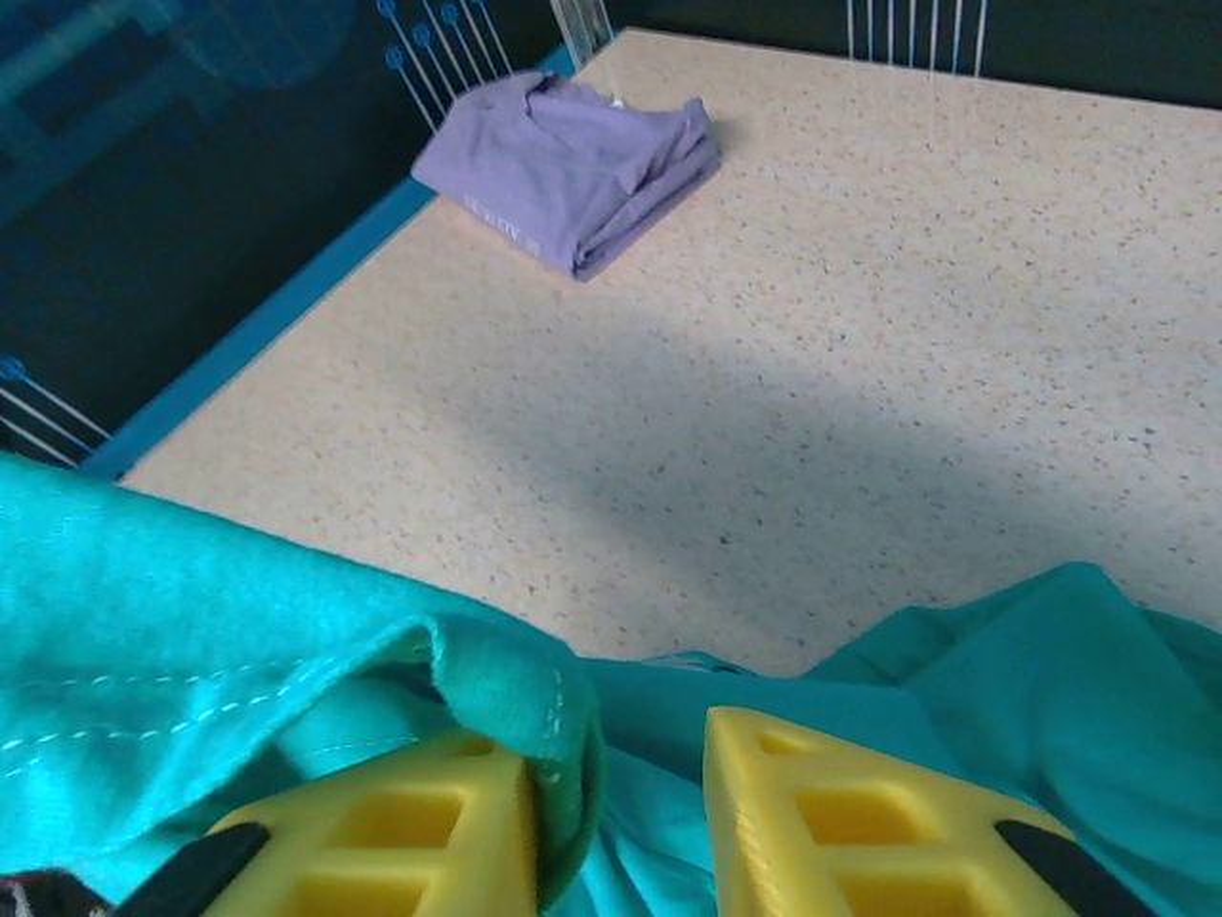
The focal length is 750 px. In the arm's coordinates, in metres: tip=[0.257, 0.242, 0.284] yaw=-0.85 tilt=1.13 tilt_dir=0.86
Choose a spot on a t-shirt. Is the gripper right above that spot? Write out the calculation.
T-shirt: pixel (212, 612)
Spot straight below the gripper: (624, 743)
Offset right in the picture ~ -0.047 m
Offset up in the picture ~ 0.013 m
Picture right, in the arm's axes = (cos(yaw), sin(yaw)) = (cos(-0.85), sin(-0.85)) = (0.660, -0.751)
Picture up, in the arm's axes = (-sin(yaw), cos(yaw)) = (0.751, 0.660)
Move = offset right * picture right + offset up * picture up = -0.047 * (0.660, -0.751) + 0.013 * (0.751, 0.660) = (-0.021, 0.044) m
New position = tip + move = (0.257, 0.242) + (-0.021, 0.044) = (0.236, 0.286) m
Length of the move = sqrt((-0.021)**2 + 0.044**2) = 0.049 m
Lined up (within 0.02 m)? 0.049 >= 0.02, so no
